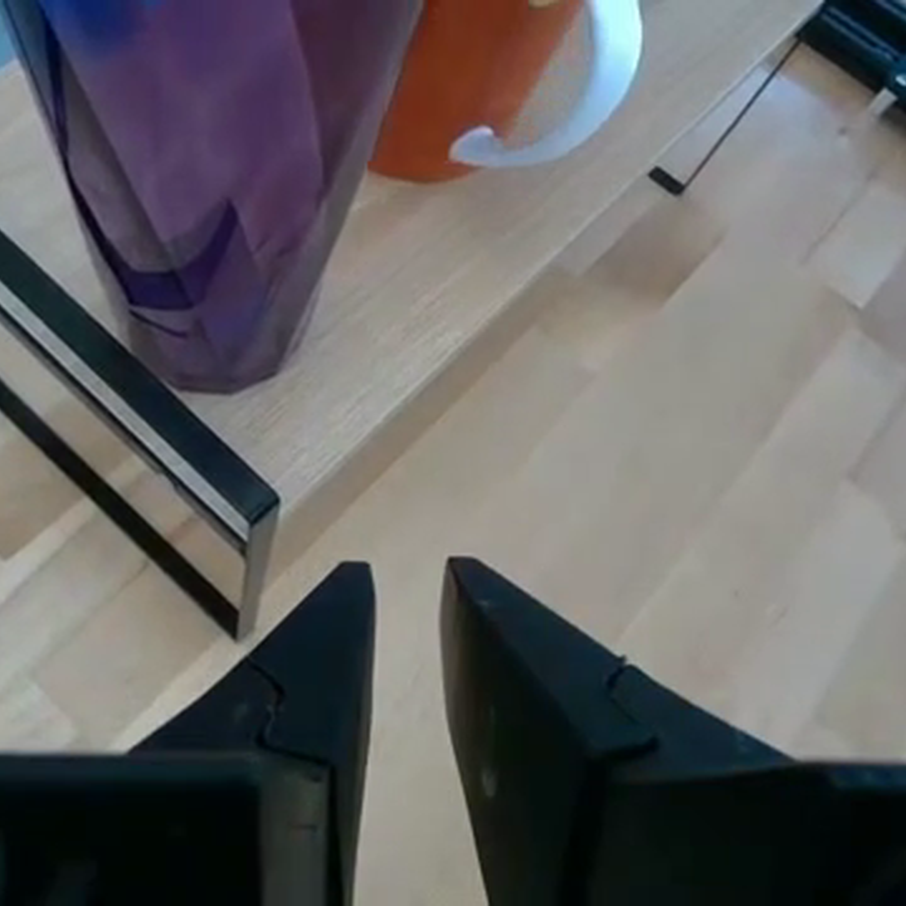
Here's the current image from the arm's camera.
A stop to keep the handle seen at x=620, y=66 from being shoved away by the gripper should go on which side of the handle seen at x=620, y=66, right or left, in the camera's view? Right
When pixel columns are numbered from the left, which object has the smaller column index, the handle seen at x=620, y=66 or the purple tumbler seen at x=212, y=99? The purple tumbler
